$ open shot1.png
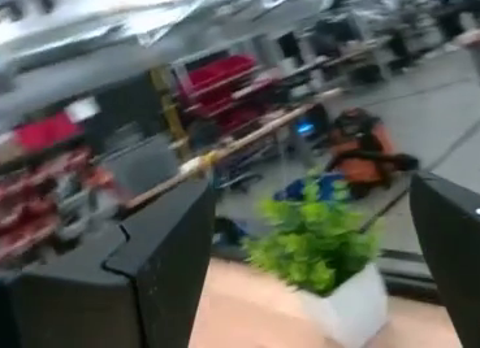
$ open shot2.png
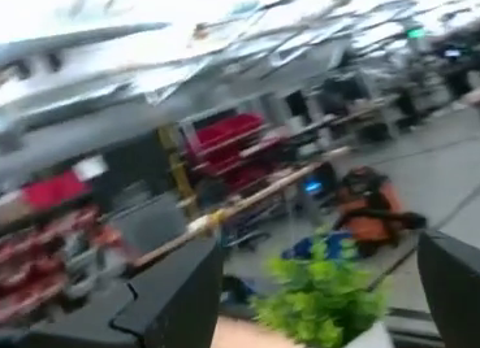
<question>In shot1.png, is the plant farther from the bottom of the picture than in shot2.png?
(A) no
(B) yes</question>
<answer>(B)</answer>
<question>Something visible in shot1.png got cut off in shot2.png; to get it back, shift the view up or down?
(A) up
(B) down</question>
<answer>(B)</answer>
